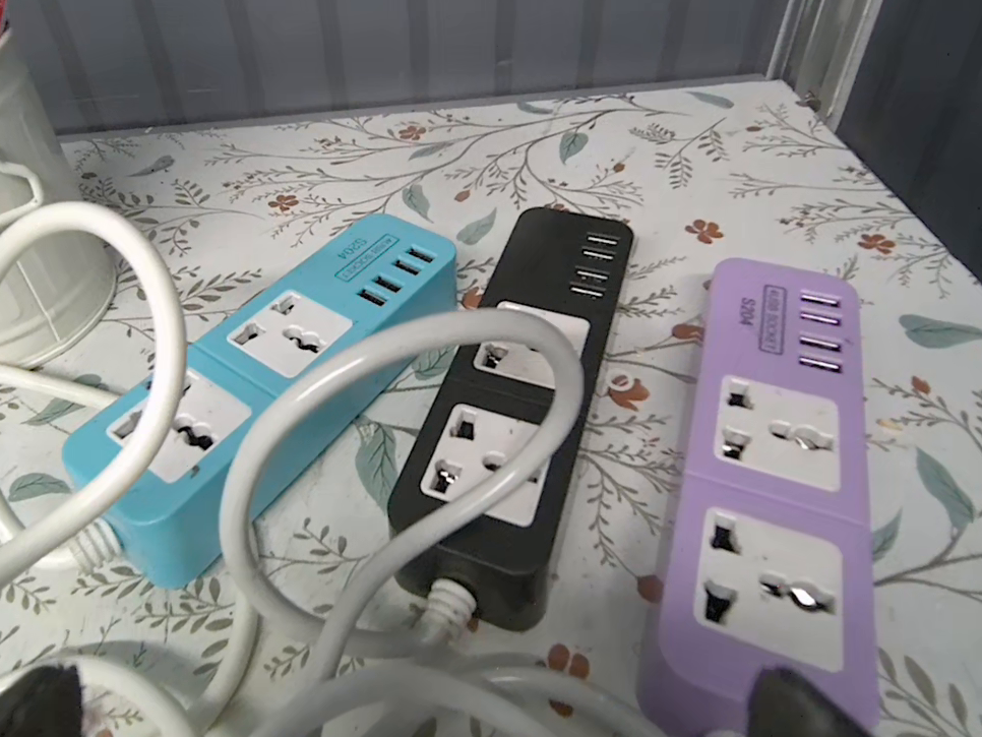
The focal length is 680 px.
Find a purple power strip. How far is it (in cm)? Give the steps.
Location: (766, 479)
Edge pixels: (676, 500), (869, 496)
Apparent size = sqrt((869 - 676)**2 + (500 - 496)**2) = 193 px
True size ~ 5.2 cm
Distance from the camera = focal length * true size / apparent size = 680 * 5.2 / 193 = 18.3 cm
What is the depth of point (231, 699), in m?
0.193
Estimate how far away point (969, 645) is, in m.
0.189
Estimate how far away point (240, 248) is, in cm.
33.8
